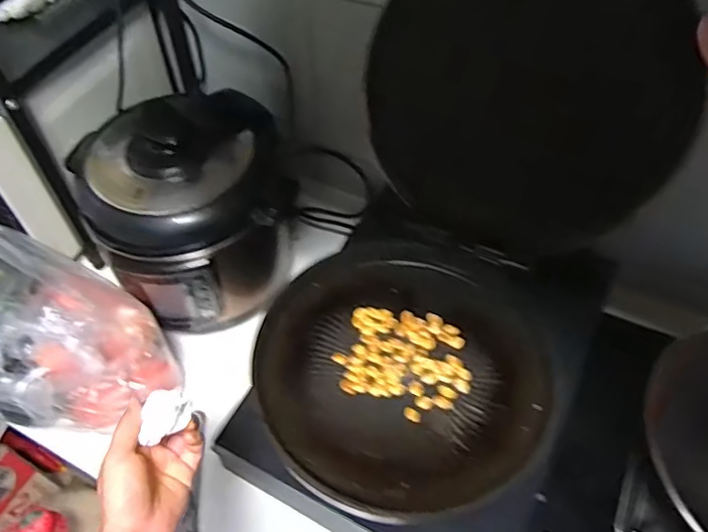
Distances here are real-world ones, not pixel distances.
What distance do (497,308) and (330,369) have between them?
0.715ft

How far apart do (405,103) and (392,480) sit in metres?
0.411

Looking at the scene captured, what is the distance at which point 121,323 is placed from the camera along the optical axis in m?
0.674

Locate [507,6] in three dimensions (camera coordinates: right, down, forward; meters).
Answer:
(0.156, -0.267, 0.620)

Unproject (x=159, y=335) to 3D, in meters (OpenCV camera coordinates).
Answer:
(-0.256, 0.092, 0.731)

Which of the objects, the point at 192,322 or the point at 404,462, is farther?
the point at 192,322

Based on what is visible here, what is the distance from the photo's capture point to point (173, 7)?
876 mm

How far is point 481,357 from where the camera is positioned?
0.668 m

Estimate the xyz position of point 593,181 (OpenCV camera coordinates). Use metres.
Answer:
(0.269, -0.093, 0.673)

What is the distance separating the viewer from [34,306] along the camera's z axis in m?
0.702

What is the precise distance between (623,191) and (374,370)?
341mm

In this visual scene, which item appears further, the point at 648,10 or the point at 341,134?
the point at 341,134

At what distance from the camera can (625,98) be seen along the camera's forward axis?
642 mm

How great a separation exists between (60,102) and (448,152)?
1.721 ft

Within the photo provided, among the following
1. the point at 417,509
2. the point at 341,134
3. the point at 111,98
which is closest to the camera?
the point at 417,509

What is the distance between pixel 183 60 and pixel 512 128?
0.568 m

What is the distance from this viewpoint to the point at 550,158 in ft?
2.229

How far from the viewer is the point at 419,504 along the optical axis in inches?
22.33

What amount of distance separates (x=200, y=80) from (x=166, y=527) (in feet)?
2.491

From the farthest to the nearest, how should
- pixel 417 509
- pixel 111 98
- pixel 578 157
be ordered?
1. pixel 111 98
2. pixel 578 157
3. pixel 417 509

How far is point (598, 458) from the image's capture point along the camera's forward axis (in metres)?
0.726

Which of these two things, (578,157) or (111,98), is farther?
(111,98)

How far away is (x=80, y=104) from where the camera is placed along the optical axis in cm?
75.8
